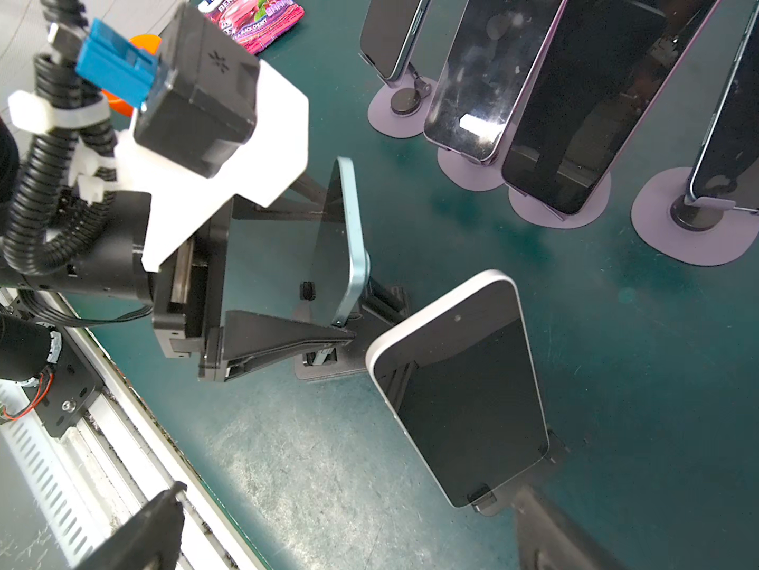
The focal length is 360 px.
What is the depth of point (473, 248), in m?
0.334
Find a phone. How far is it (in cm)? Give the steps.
Location: (452, 368)
Edges: (404, 432), (530, 354)
Apparent span = √((530 - 404)² + (432 - 354)²) = 148 px
Real span ≈ 7.1 cm
Depth = focal length · real span / apparent span = 360 · 7.1 / 148 = 17.3 cm
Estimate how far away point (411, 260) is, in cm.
34.5
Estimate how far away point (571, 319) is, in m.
0.292
